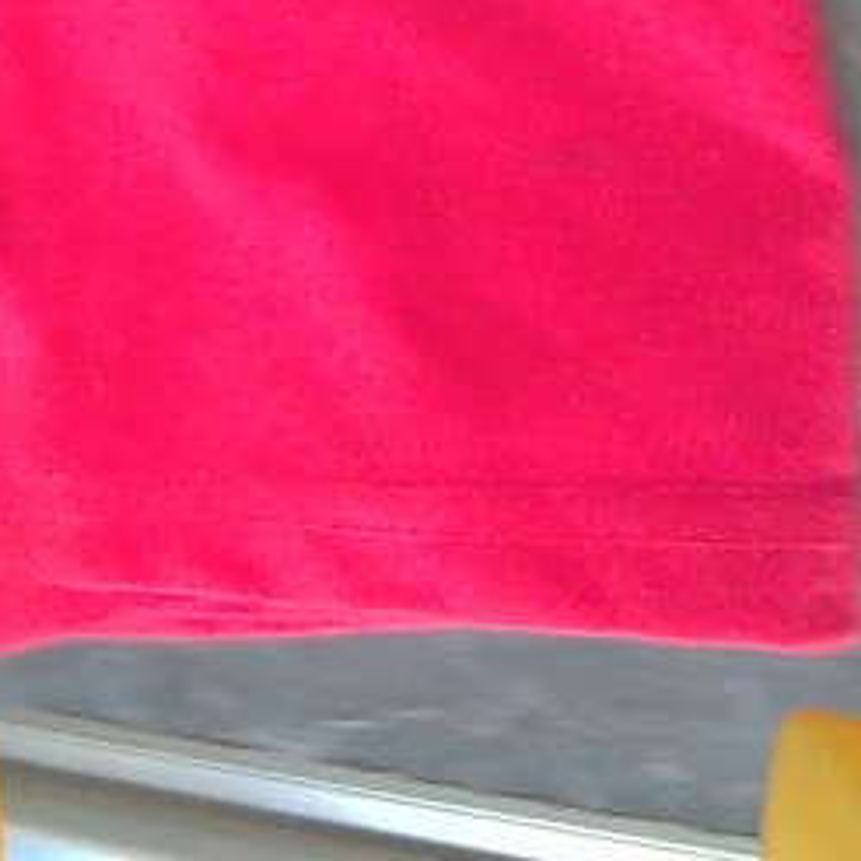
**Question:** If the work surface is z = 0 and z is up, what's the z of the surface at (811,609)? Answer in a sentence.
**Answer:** Its height is 0.0cm.

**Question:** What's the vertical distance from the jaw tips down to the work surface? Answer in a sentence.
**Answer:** The tips are 10.4cm up.

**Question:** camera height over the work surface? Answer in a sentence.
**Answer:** It's 17.4cm up.

